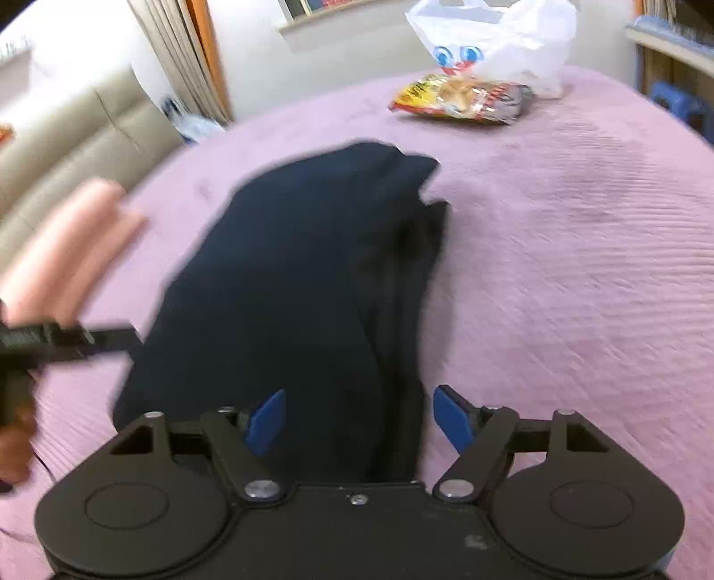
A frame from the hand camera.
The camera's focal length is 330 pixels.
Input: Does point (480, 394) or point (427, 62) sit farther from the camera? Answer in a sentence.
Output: That's point (427, 62).
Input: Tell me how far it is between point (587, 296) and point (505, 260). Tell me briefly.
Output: Roughly 8.5cm in a straight line.
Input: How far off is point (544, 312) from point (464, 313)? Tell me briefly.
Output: About 6.6cm.
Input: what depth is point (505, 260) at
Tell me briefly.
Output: 28.5cm.
